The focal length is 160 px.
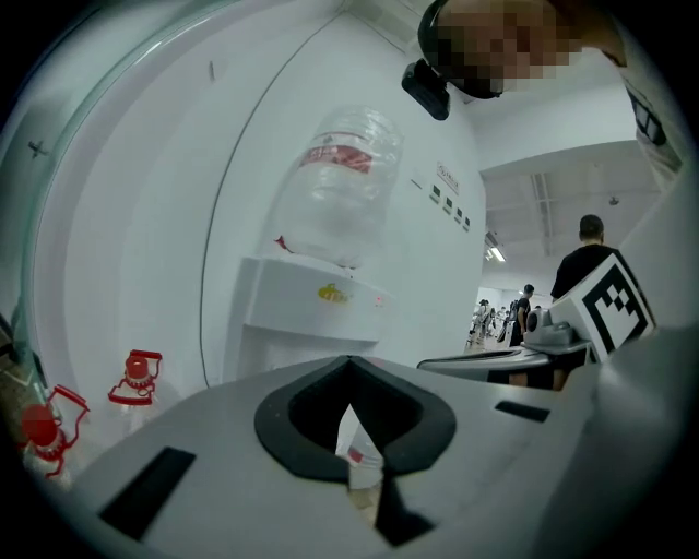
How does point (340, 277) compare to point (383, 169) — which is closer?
point (340, 277)

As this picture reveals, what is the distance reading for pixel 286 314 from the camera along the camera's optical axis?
0.230 metres

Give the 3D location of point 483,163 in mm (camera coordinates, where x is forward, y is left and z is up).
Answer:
(1084, -1261, 1063)

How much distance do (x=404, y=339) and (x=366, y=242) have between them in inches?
23.41

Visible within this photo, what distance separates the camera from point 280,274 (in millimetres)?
223

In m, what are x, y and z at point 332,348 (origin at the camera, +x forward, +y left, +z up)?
(0.304, 0.028, -0.138)

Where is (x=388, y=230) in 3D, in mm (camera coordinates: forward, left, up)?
(653, -169, 192)

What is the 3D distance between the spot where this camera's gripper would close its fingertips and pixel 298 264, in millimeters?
165

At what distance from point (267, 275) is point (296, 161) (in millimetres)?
443

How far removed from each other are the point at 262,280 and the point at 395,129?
1.607 feet

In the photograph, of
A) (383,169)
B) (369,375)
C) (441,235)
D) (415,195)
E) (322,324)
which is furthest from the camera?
(441,235)

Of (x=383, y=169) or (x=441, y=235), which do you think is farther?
(x=441, y=235)

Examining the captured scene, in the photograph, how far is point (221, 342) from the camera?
39.1 centimetres

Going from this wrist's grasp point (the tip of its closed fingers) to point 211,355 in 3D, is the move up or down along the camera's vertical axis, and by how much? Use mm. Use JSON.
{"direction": "down", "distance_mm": 175}

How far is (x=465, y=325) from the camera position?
104.9cm

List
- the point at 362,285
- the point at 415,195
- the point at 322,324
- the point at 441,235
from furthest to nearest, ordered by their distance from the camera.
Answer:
the point at 441,235
the point at 415,195
the point at 362,285
the point at 322,324

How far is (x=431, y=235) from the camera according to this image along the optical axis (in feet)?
2.584

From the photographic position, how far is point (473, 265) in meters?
1.036

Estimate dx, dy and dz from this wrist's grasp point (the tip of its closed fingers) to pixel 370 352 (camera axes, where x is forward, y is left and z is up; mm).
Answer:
(222, -42, -105)

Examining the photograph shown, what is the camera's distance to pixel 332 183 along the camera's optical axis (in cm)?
29.2

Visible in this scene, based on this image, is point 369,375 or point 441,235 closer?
point 369,375

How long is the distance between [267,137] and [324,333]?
598 mm

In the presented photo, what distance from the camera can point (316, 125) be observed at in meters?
0.465

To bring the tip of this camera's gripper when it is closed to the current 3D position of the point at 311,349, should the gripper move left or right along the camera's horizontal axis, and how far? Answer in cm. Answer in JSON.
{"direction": "left", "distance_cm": 7.3}

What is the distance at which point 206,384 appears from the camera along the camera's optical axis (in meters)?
0.364

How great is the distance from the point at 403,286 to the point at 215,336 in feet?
2.350

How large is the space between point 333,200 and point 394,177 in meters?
0.195
